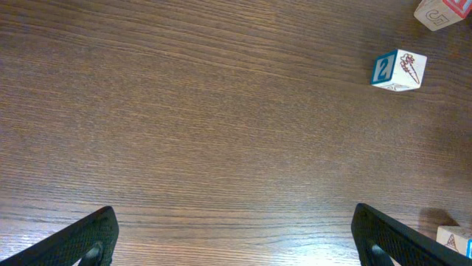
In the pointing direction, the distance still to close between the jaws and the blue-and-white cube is 15.3 cm.
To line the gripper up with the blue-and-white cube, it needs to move 15.0 cm to the right.
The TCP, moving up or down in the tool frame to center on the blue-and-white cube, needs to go 3.1 cm up.
